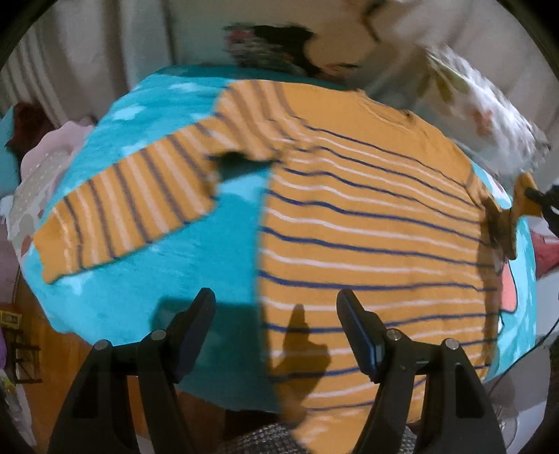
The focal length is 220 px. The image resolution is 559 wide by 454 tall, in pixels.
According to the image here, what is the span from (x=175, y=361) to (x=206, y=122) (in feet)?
0.920

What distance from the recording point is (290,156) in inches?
9.41

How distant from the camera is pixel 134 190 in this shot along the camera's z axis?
199 millimetres

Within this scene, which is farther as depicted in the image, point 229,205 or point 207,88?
point 207,88

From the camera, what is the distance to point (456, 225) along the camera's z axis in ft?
0.801

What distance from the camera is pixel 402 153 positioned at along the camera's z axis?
0.282 metres

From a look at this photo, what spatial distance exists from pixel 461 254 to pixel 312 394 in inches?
10.72

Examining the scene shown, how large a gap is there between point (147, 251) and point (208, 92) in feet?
0.839

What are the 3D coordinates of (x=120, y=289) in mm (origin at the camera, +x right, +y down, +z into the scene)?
(-153, 54, 164)

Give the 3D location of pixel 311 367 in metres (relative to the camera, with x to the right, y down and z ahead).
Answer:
(0.029, 0.114, 0.158)

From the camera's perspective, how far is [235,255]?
0.640 feet

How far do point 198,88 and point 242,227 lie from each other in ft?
0.819

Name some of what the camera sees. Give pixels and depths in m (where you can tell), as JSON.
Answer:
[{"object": "orange long-sleeved shirt", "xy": [367, 217], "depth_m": 0.224}, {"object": "white floral pillow", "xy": [482, 105]}, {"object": "raised cuff", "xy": [524, 195]}, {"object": "wooden floor", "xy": [62, 352]}, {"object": "turquoise blanket", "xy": [146, 286], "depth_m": 0.171}]

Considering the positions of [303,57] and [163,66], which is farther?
[163,66]

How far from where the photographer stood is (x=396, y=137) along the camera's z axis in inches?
11.63

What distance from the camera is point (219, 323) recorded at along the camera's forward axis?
0.170 m

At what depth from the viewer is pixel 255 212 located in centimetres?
21.5
